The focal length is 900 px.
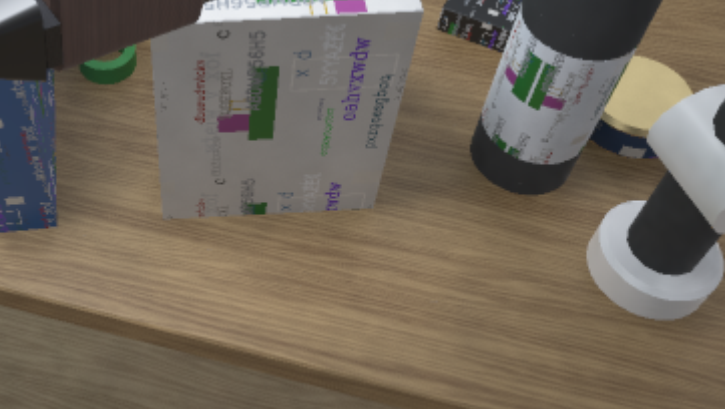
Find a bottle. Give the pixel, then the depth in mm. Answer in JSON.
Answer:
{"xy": [583, 15], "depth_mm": 574}

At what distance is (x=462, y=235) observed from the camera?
0.698 meters

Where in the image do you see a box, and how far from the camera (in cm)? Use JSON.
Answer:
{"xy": [288, 89], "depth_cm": 56.6}

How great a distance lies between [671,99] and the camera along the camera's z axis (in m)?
0.753

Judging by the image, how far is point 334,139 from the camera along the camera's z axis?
0.618 metres

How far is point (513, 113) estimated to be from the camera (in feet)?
2.181

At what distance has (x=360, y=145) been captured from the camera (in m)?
0.629

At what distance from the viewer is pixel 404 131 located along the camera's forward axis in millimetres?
746
